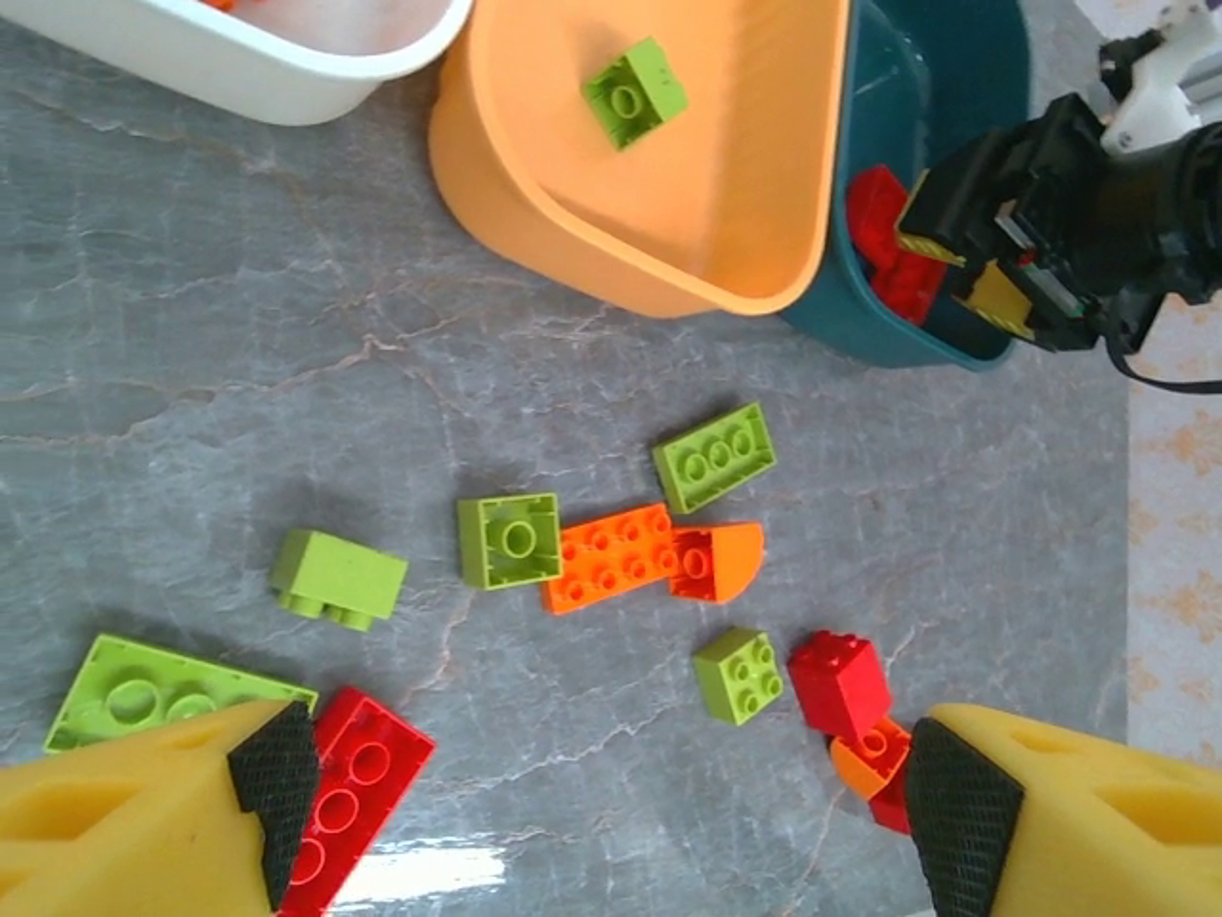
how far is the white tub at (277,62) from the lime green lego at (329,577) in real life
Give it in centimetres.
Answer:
14.1 centimetres.
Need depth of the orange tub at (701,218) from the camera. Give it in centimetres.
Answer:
35.3 centimetres.
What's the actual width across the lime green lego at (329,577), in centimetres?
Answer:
3.9 centimetres.
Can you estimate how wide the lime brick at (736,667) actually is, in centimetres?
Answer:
3.6 centimetres.
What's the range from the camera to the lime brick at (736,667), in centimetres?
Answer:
32.8 centimetres.
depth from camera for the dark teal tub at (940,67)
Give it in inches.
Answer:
18.4 inches.
